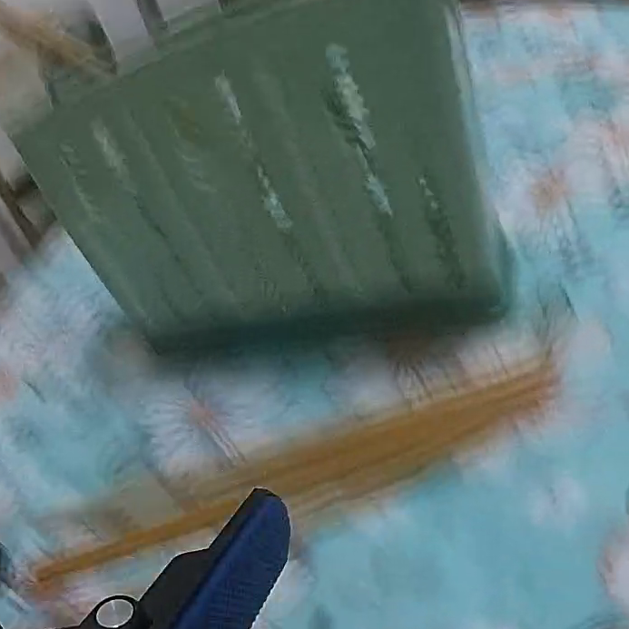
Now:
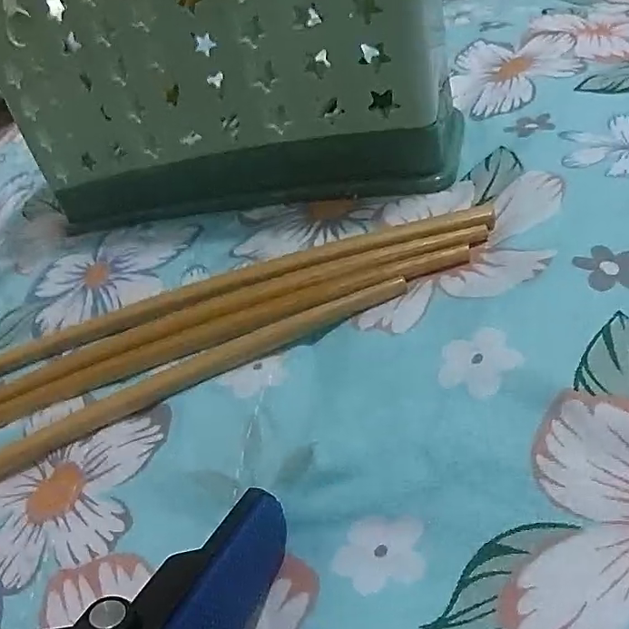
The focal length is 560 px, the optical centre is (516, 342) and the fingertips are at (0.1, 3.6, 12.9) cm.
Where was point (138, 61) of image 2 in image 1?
[210, 219]
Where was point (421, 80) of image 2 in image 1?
[481, 245]
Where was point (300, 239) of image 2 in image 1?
[386, 377]
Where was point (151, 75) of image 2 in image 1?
[224, 232]
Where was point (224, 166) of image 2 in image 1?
[305, 310]
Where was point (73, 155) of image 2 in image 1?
[154, 298]
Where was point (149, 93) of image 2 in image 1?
[224, 246]
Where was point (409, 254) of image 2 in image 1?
[489, 405]
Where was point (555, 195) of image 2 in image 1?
[606, 343]
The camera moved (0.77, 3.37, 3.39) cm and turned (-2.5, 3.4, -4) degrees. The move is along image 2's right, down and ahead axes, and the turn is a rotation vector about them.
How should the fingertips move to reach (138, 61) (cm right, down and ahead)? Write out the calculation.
Match in image 1: (210, 219)
Lens distortion: too large to triangulate
Estimated depth ≈ 13.5 cm
Right of the camera ≈ -12.4 cm
Down from the camera ≈ -9.2 cm
Offset = (right, down, depth) - fingertips = (-12.4, -9.2, 13.5) - (0.1, 3.6, 12.9) = (-12.5, -12.8, 0.6) cm
Would the fingertips close on that exact spot? no
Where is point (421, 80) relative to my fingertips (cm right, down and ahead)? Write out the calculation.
Match in image 1: (481, 245)
Lens distortion: too large to triangulate
Estimated depth ≈ 15.4 cm
Right of the camera ≈ -2.9 cm
Down from the camera ≈ -7.9 cm
Offset = (right, down, depth) - fingertips = (-2.9, -7.9, 15.4) - (0.1, 3.6, 12.9) = (-3.0, -11.5, 2.5) cm
Would the fingertips close on that exact spot? no
